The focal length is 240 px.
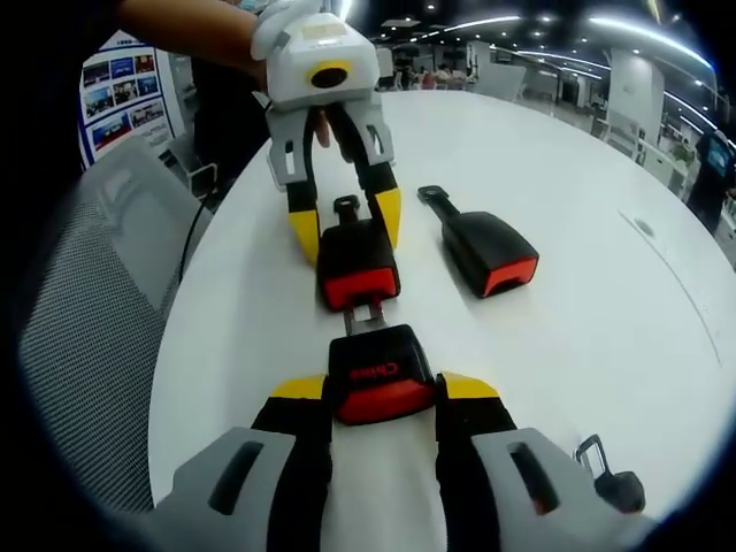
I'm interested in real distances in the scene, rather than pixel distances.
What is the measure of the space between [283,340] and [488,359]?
0.432ft

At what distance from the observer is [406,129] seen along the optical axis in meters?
0.494

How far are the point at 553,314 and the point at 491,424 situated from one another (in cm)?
12.1

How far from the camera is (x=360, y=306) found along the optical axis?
6.17 inches

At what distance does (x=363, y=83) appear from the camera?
118 mm

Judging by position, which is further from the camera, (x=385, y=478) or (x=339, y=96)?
(x=339, y=96)

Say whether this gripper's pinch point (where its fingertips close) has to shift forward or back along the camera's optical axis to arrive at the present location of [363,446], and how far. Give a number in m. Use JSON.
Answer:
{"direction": "back", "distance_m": 0.024}

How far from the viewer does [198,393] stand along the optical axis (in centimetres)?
12.1

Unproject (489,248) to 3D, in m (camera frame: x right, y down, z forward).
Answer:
(0.076, -0.015, 0.150)

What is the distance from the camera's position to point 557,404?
9.7cm

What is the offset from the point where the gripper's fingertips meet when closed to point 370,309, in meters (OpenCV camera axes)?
(-0.007, -0.037, 0.029)

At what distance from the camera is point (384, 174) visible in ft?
0.594

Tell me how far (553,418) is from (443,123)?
2.072 feet

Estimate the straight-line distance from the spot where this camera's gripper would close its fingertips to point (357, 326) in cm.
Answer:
4.0

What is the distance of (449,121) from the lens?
53.9 cm

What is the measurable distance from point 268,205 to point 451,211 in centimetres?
23.0

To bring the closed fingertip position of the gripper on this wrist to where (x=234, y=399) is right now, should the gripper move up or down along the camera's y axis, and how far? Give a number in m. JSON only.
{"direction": "down", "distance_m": 0.020}

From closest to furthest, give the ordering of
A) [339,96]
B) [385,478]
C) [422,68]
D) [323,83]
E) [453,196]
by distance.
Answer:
[385,478] < [323,83] < [339,96] < [453,196] < [422,68]

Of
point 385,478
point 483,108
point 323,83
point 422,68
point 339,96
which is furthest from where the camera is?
point 422,68

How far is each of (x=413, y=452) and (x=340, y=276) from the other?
109 mm

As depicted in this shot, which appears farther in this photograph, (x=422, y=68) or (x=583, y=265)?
(x=422, y=68)

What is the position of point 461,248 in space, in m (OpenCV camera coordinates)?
(0.061, -0.016, 0.164)

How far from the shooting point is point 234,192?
14.12 inches

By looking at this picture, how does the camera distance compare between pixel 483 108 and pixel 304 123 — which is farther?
pixel 483 108

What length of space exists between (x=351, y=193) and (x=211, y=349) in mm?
227

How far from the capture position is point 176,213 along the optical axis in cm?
25.4

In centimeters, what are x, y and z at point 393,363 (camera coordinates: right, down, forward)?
(0.9, 4.4, 11.0)
